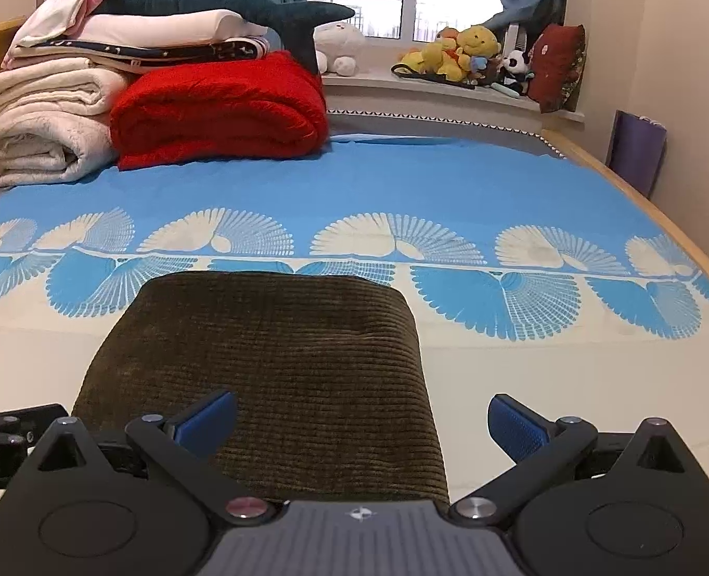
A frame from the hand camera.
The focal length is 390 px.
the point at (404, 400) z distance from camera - 32.1 centimeters
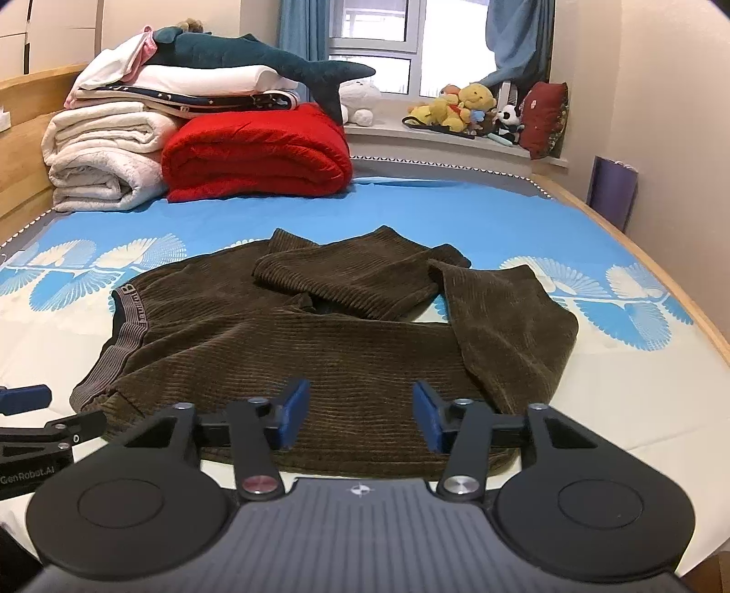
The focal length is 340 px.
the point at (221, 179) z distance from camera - 92.7 centimeters
